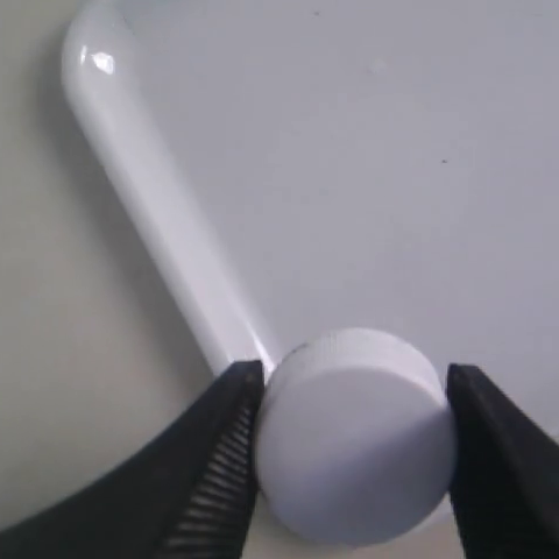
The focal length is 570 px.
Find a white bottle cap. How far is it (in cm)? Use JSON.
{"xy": [334, 396], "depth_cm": 9.8}
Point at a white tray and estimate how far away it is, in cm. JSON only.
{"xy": [485, 181], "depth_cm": 18.8}
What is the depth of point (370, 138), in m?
0.192
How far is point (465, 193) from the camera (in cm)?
18.8
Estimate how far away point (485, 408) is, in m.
0.095
